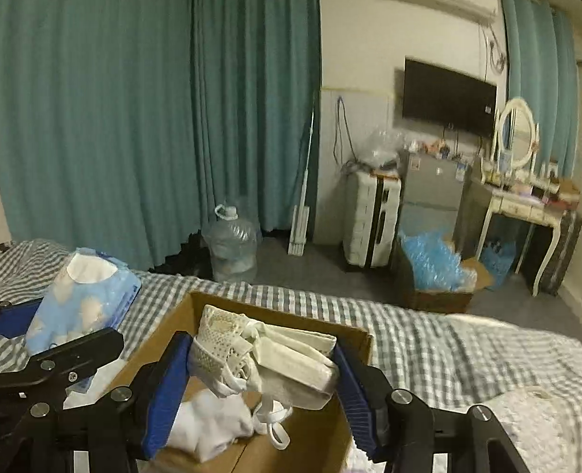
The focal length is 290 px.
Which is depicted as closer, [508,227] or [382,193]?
[382,193]

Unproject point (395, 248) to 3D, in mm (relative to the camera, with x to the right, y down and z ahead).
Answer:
(618, 59, 1642)

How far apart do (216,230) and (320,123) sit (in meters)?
0.983

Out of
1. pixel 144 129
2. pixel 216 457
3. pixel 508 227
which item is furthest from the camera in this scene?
pixel 508 227

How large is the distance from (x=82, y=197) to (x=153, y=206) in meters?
0.544

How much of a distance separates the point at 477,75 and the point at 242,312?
2.164 m

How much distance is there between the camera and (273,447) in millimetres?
257

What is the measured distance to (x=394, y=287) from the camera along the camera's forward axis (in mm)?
1620

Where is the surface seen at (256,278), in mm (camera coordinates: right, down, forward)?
(-202, 249, 1700)

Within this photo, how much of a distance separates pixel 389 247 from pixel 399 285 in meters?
0.255

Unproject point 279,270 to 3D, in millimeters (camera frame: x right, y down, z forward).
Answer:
(-72, 210, 1785)

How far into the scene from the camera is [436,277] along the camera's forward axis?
4.222ft

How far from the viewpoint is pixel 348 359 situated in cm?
10.1

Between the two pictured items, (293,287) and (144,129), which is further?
(293,287)

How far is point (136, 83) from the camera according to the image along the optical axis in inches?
46.98

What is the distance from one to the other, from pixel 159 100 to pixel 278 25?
3.180ft

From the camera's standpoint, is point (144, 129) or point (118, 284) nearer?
point (118, 284)

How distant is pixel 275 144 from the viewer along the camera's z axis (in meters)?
1.950

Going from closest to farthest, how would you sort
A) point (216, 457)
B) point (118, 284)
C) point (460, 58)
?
point (118, 284) → point (216, 457) → point (460, 58)

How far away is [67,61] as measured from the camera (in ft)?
2.376

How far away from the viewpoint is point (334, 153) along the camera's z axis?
1.890 meters

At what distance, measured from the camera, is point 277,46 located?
5.546 feet

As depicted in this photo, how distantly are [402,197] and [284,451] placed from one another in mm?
1543
